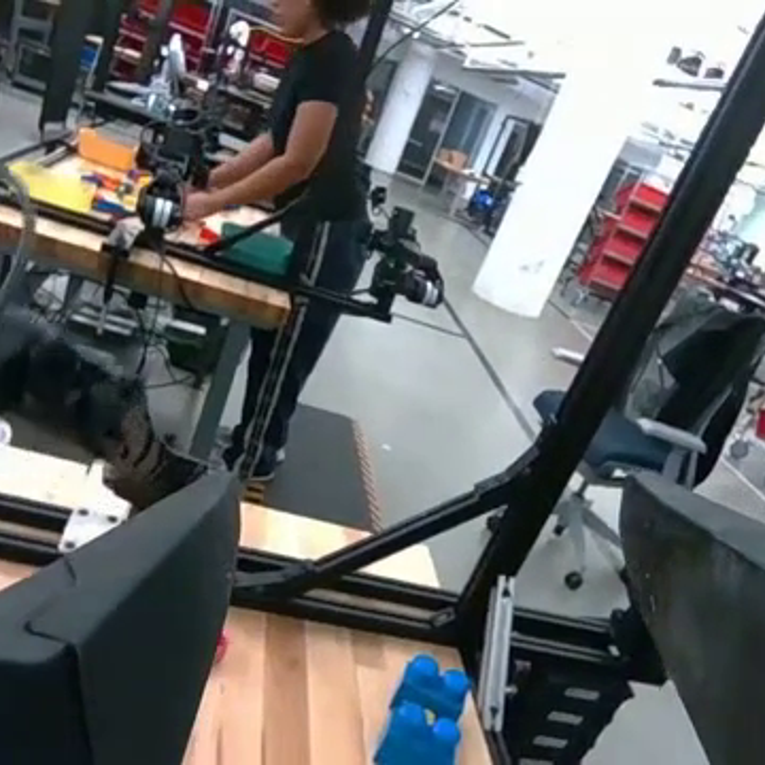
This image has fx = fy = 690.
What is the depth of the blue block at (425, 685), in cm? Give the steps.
Physical size ≈ 6.1 cm
Edge pixels: (402, 679), (465, 697)
Size in pixels = sqrt((465 - 402)^2 + (697 - 679)^2) = 66 px
Distance from the camera = focal length * physical size / size in pixels = 690 * 6.1 / 66 = 63.8 cm
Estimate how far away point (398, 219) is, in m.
1.824
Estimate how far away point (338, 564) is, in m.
0.717
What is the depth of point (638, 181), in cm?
543.4
